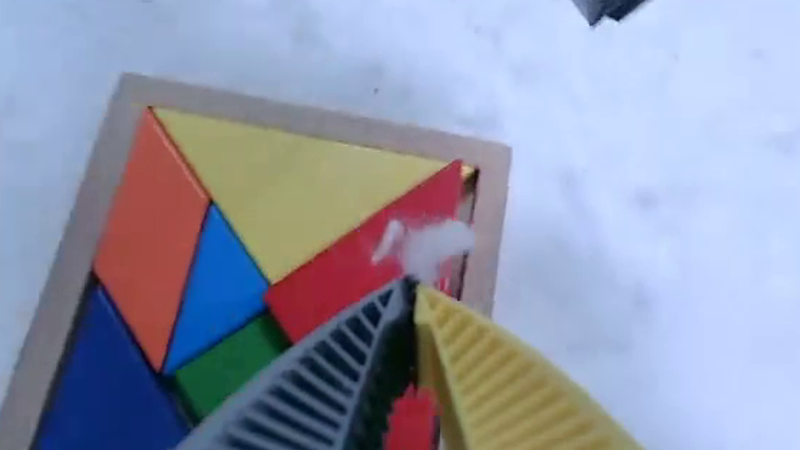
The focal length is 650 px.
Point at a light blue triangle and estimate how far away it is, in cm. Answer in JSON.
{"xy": [215, 288], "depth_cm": 17.4}
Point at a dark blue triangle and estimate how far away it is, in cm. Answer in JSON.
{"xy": [101, 409], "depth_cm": 16.2}
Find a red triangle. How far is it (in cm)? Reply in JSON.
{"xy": [353, 274], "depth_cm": 18.0}
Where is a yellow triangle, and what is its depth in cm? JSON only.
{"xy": [301, 188], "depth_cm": 18.7}
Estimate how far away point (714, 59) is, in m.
0.23
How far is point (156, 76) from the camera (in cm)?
20.3
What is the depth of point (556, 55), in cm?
22.2
